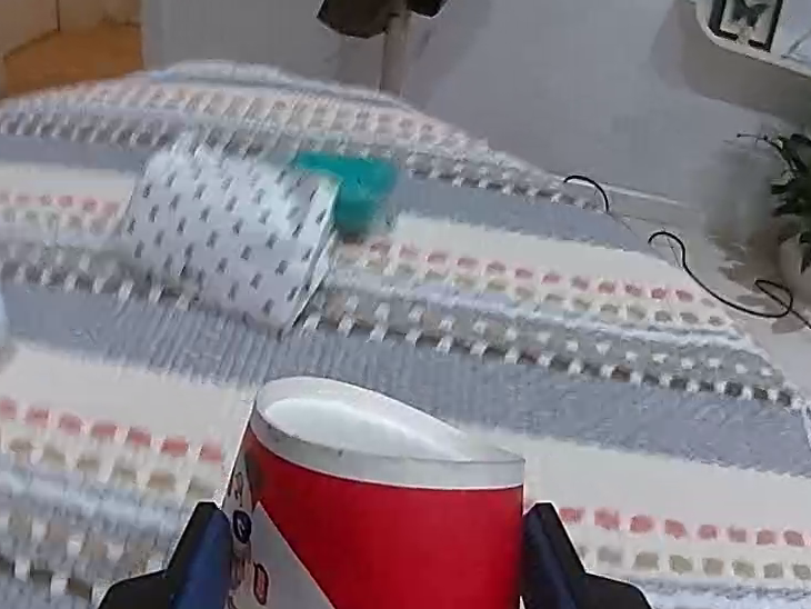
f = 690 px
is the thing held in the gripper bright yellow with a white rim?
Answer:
no, it's red with a white rim
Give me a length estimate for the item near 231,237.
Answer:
Roughly 83 millimetres
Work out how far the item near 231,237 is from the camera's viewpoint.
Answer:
Roughly 242 millimetres
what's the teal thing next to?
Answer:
it's next to the white item with small dark marks, on the striped fabric.
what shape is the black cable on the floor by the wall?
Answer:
thin and curvy
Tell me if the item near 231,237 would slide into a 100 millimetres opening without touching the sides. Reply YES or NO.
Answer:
YES
